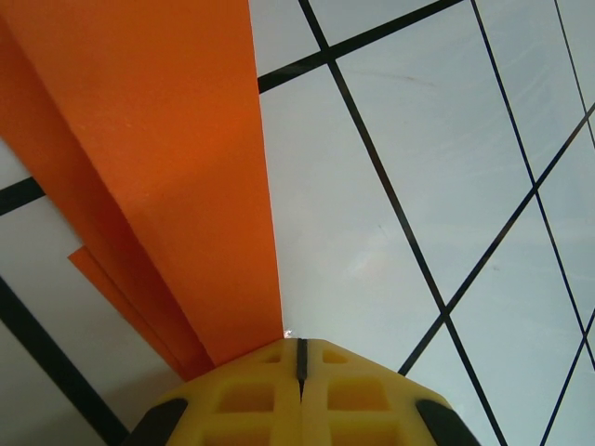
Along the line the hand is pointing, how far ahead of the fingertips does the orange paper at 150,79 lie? 0.6 centimetres.
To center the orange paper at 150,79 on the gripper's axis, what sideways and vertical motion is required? Left 2.9 centimetres, then up 6.6 centimetres.
